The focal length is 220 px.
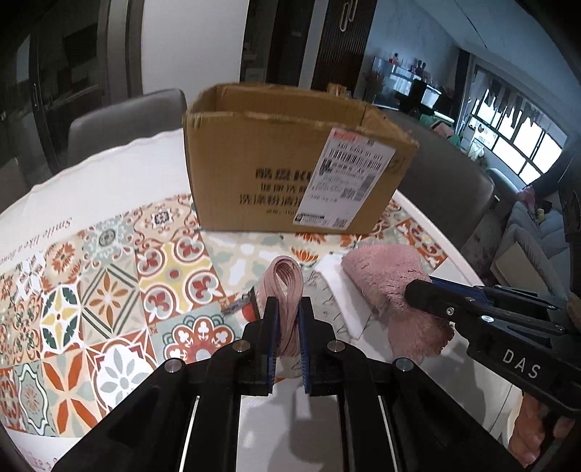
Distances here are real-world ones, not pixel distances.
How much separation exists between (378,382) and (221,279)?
0.192 meters

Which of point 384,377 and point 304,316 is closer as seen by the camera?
point 384,377

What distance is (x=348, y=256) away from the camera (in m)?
0.224

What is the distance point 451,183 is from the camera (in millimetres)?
351

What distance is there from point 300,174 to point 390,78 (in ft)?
10.578

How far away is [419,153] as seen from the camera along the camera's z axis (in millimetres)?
399

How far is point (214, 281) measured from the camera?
0.224 metres

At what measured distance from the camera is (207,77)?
3.079 feet

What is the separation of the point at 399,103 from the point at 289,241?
11.821 feet

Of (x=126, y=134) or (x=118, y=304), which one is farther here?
(x=126, y=134)

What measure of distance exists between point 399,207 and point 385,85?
9.806 feet

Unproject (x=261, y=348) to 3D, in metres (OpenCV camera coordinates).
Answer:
(-0.011, 0.041, 0.085)

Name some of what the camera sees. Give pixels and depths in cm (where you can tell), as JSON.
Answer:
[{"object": "pink looped band", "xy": [285, 287]}, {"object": "patterned tile mat", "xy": [109, 283], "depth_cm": 19.5}, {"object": "sofa", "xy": [534, 232]}]

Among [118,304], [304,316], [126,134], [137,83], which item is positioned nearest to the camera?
[304,316]

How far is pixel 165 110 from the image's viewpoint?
428 mm

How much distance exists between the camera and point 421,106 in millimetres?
2524

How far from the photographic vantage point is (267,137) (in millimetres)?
172

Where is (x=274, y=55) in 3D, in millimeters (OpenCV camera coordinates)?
(-196, -2736, 2306)
